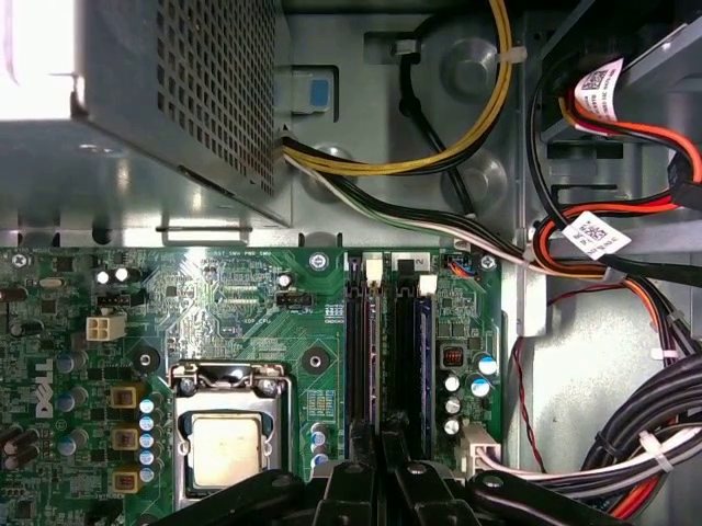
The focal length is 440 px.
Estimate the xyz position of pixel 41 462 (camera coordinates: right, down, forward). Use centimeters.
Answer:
(-13.8, 8.7, 19.1)

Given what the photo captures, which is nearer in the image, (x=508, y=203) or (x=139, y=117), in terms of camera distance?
(x=139, y=117)

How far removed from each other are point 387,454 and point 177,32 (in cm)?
11.4

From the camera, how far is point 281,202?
0.569 feet

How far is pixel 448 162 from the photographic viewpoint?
0.159 m

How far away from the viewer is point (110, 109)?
0.176 ft

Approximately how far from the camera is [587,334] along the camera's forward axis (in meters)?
0.201

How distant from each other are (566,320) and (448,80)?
0.405 feet

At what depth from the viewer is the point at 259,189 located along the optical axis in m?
0.136

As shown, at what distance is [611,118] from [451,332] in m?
0.099

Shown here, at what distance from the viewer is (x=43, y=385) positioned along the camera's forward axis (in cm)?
19.1

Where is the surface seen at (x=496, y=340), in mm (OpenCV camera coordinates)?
(63, 31, 187)

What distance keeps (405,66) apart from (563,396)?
169 mm

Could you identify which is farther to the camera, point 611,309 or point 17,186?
point 611,309

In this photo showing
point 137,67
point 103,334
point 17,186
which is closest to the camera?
point 137,67

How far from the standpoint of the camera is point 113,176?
3.16 inches

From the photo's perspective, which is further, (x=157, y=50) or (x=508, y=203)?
(x=508, y=203)

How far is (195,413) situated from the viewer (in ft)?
0.606

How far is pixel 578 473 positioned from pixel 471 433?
4.2 centimetres

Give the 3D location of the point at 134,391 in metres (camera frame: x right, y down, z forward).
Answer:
(-0.092, 0.053, 0.182)

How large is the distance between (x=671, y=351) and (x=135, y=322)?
0.209 metres

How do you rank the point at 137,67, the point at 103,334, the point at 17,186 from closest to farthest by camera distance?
the point at 137,67
the point at 17,186
the point at 103,334

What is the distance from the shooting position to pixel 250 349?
0.619 ft
